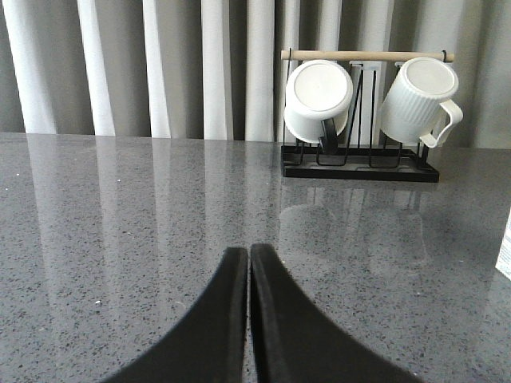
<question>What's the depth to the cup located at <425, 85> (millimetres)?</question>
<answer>Close to 500 mm.</answer>
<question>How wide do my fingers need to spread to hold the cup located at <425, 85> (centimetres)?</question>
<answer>9.4 cm, roughly.</answer>
